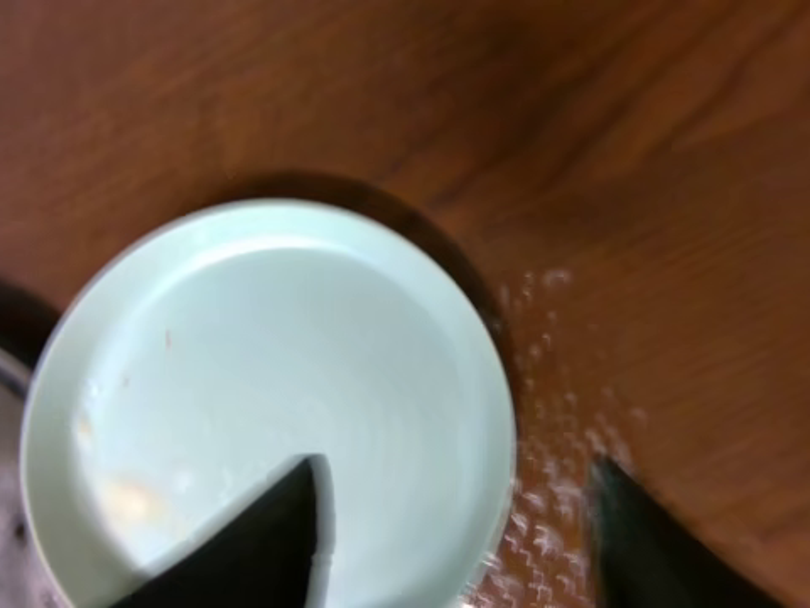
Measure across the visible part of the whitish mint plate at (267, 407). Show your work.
Actual size ≈ 21.1 cm
Edges: (27, 403), (512, 403)
Apparent size = 512 - 27 = 485 px
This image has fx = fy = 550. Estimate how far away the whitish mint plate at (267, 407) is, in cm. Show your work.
Distance from the camera = focal length * actual size / apparent size = 550 * 21.1 / 485 = 23.9 cm
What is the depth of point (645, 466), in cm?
22.0
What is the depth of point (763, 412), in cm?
21.6
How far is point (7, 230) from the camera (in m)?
0.256
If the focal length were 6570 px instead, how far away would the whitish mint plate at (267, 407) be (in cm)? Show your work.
Distance from the camera = focal length * actual size / apparent size = 6570 * 21.1 / 485 = 285.8 cm
